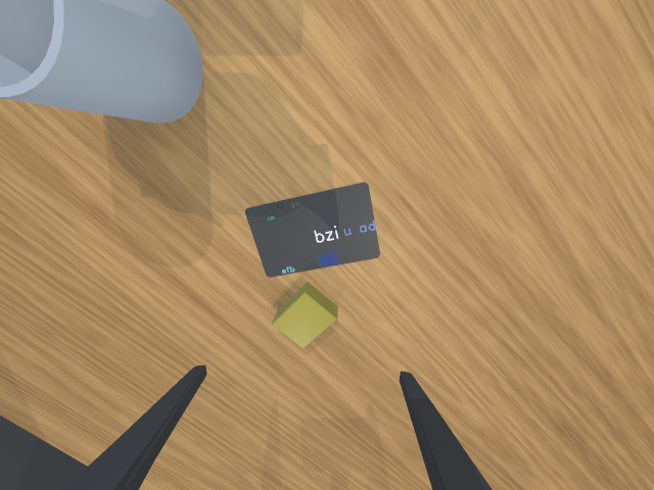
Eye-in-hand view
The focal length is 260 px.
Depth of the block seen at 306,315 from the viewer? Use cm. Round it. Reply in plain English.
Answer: The block seen at 306,315 lies at roughly 18 cm from the camera.
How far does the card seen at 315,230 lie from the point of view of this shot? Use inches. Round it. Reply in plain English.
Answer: The estimated depth of the card seen at 315,230 from the camera is 7 in.
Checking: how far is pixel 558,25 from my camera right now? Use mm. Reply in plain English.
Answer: Looking through the camera, pixel 558,25 is about 132 mm away.
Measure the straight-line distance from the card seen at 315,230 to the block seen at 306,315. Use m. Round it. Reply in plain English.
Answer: The block seen at 306,315 lies at a distance from the card seen at 315,230 of about 0.06 m.
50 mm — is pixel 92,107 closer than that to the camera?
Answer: No.
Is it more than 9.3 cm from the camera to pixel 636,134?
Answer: Yes.
